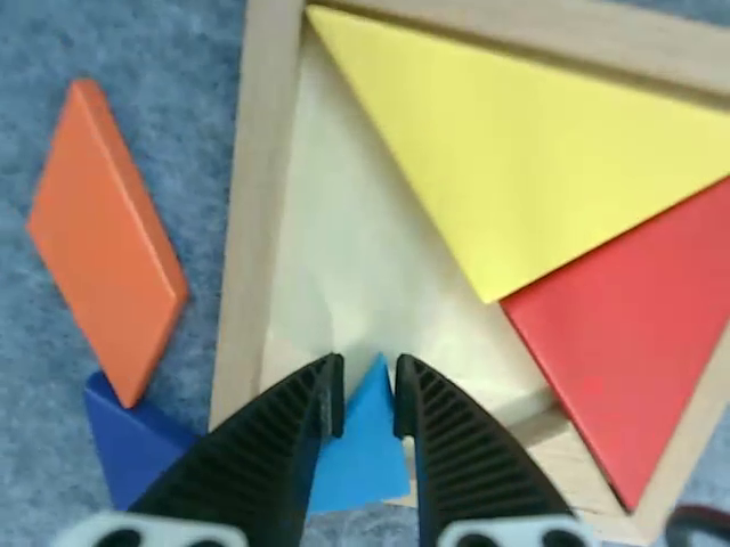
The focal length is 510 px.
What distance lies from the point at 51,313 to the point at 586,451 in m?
0.14

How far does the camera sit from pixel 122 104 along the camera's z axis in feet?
0.36

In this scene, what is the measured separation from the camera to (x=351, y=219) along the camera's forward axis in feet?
0.38

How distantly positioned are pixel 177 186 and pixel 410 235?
53 millimetres

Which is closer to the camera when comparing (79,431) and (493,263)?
(493,263)

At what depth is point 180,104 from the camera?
109 mm

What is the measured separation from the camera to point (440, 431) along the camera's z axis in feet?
0.31

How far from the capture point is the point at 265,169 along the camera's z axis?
0.10m

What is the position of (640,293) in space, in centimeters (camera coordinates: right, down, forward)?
(5.6, 0.4, 11.0)

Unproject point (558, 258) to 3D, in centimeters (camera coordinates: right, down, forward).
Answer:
(3.7, -0.3, 10.8)

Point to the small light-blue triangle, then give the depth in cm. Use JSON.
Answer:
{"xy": [359, 450], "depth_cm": 11.8}

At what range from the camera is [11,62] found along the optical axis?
0.11 meters

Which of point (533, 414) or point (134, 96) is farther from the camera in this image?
point (533, 414)

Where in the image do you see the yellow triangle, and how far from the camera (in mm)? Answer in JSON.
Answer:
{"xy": [502, 147], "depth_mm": 100}

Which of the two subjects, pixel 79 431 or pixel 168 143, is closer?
pixel 168 143

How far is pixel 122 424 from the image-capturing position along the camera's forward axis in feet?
0.42

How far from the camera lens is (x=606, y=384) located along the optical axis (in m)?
0.12

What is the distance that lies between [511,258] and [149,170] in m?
0.08
